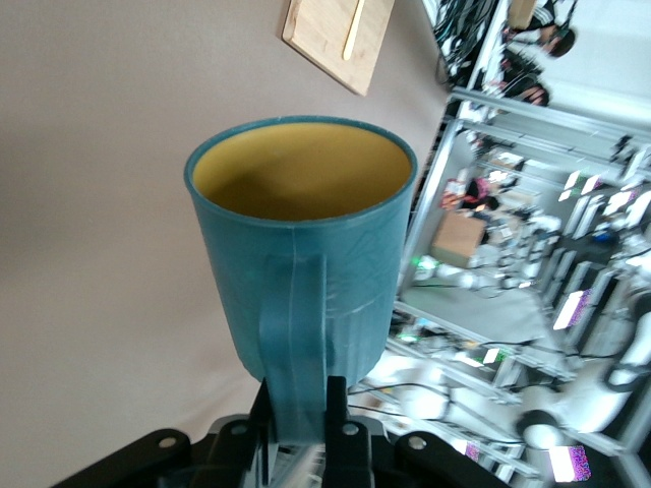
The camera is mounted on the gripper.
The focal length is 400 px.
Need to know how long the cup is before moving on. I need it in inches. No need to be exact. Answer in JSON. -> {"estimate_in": 4}
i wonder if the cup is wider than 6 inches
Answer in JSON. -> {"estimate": false}
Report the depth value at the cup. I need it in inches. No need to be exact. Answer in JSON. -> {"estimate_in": 7}
